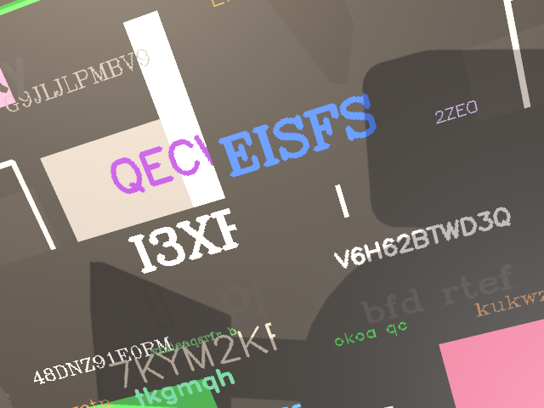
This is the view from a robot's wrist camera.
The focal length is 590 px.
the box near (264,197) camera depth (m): 0.138
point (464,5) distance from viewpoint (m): 0.122
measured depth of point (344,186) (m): 0.136
